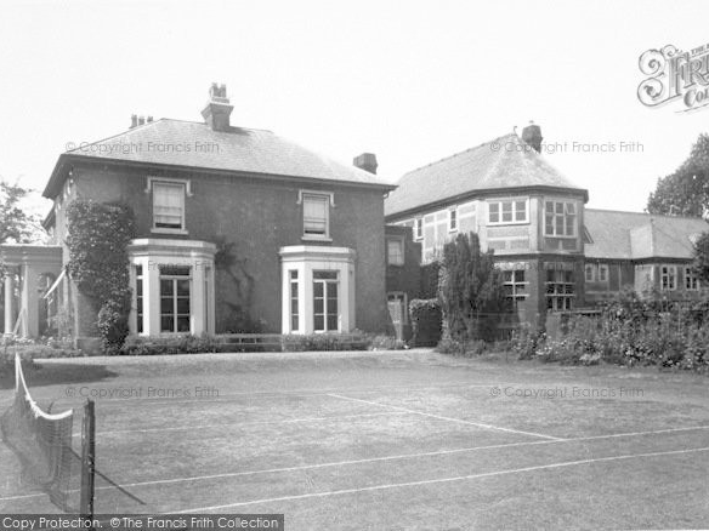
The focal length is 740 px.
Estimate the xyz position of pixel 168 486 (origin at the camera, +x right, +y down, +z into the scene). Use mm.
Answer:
(-1864, 2218, 7460)

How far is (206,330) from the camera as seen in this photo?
2689 cm

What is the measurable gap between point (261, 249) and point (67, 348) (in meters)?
8.11

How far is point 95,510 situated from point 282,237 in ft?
76.7

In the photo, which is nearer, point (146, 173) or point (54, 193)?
point (146, 173)

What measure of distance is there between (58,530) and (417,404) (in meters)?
9.27

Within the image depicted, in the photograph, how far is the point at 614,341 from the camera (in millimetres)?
22374

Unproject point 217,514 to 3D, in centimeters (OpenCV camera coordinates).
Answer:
(-116, 212, 633)

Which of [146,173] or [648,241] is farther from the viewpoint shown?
[648,241]

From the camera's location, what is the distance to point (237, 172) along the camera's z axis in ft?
93.2

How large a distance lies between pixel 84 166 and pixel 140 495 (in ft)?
70.1

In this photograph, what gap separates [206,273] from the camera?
27318 millimetres

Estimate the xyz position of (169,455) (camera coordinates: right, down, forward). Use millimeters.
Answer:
(-2271, 2333, 9150)

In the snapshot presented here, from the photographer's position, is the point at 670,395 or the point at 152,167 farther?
the point at 152,167

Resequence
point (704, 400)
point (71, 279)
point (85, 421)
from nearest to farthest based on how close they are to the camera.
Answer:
1. point (85, 421)
2. point (704, 400)
3. point (71, 279)

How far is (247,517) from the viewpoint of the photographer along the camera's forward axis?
6213 mm

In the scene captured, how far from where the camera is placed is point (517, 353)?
25.4m

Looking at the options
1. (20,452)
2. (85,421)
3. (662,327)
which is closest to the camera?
(85,421)

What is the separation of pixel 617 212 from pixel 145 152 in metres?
33.7

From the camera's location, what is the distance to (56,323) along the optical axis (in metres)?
27.8

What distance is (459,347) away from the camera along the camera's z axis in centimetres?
2721

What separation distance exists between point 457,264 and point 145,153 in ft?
41.3

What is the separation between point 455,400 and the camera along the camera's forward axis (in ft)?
48.7
